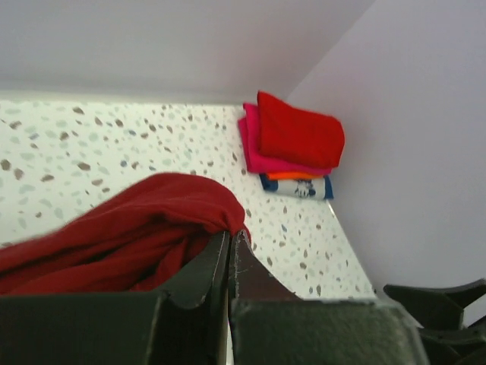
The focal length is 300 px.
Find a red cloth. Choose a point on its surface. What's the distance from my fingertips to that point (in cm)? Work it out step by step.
Where the fingertips would meet: pixel (231, 234), depth ≈ 14.8 cm
Red cloth: pixel (298, 136), depth ≈ 74.7 cm
Ahead = object depth - fingertip depth = 74.7 - 14.8 = 59.9 cm
Right of the fingertips ≈ 13.4 cm
Down from the fingertips ≈ -14.6 cm
Total distance = √(ahead² + right² + down²) = √(59.9² + 13.4² + (-14.6)²) = 63.1 cm
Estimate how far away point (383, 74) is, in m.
0.757
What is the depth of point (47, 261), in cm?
14.8
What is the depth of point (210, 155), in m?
0.715
